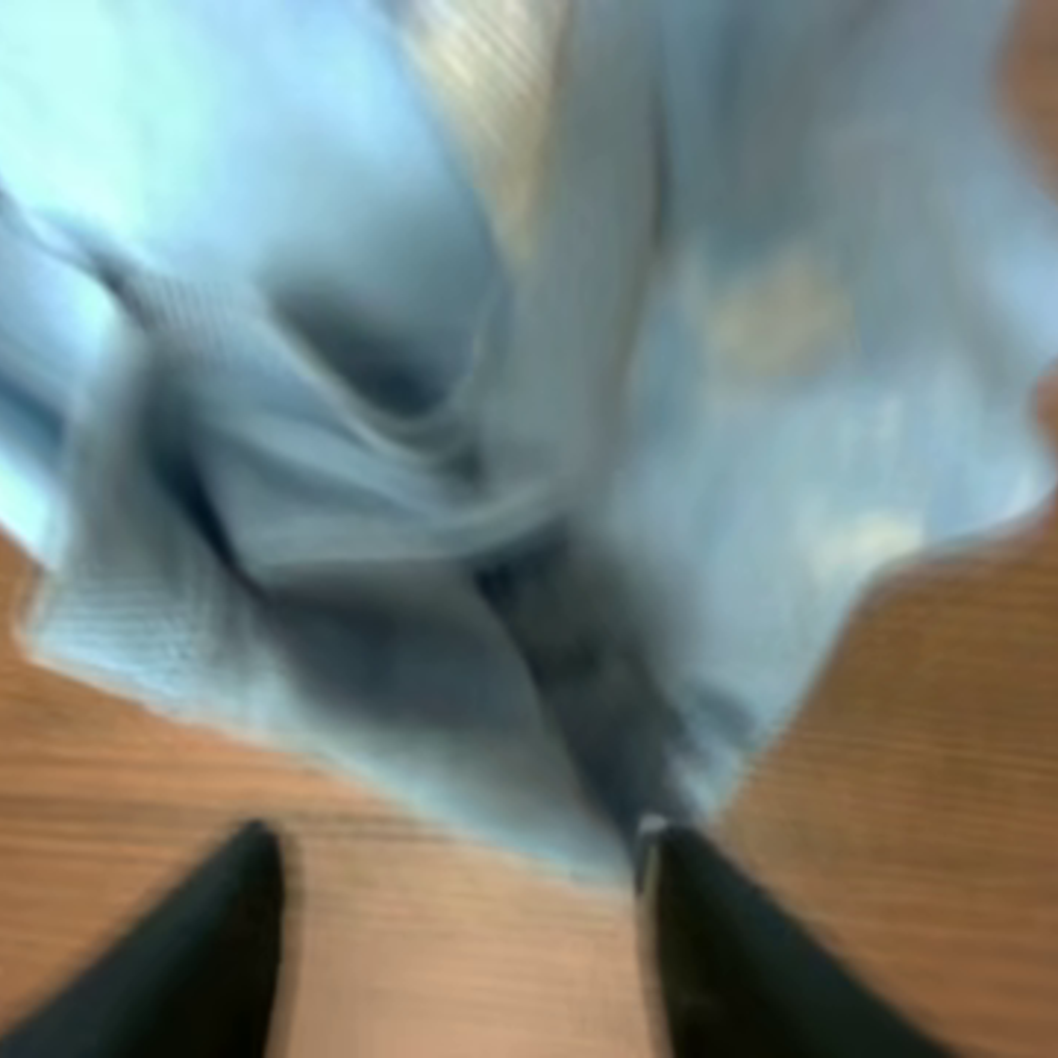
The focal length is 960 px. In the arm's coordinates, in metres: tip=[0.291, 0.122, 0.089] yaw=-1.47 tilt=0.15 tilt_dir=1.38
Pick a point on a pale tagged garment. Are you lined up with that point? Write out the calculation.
Pale tagged garment: at (462, 336)
Spot straight below the gripper: (537, 529)
Gap right in the picture: about -0.014 m
Gap up in the picture: about 0.036 m
Picture right, in the arm's axes = (cos(yaw), sin(yaw)) = (cos(-1.47), sin(-1.47)) = (0.101, -0.995)
Picture up, in the arm's axes = (-sin(yaw), cos(yaw)) = (0.995, 0.101)
Move = gap right * picture right + gap up * picture up = -0.014 * (0.101, -0.995) + 0.036 * (0.995, 0.101) = (0.034, 0.018) m
Goal = tip + move = (0.291, 0.122) + (0.034, 0.018) = (0.325, 0.140) m
Length of the move = sqrt(0.034^2 + 0.018^2) = 0.038 m
Lined up (within 0.02 m)? 0.038 >= 0.02, so no
